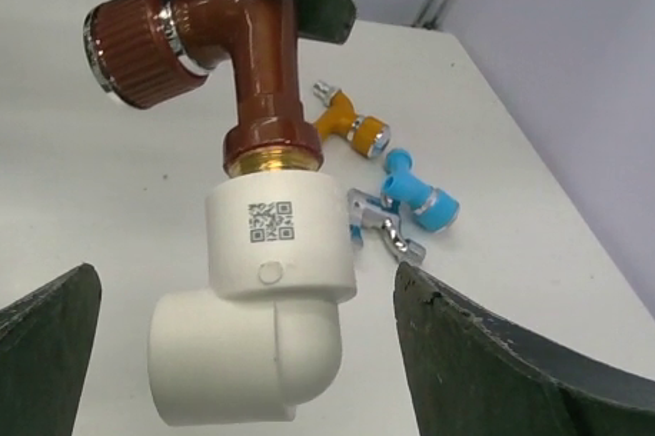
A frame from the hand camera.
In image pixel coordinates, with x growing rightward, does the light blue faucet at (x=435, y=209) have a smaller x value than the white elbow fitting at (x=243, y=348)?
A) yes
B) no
B
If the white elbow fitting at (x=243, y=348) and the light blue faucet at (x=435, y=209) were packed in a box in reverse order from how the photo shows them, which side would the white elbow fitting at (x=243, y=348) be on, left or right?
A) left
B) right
B
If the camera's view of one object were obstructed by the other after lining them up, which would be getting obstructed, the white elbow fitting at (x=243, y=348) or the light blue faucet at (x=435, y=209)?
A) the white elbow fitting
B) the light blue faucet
B
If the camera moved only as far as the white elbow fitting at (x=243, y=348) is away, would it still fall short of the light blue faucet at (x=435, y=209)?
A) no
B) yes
B
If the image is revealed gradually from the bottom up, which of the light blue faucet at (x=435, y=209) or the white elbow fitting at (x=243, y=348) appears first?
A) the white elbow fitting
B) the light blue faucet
A
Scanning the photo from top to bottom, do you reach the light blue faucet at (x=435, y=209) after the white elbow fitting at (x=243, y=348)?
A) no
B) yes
A
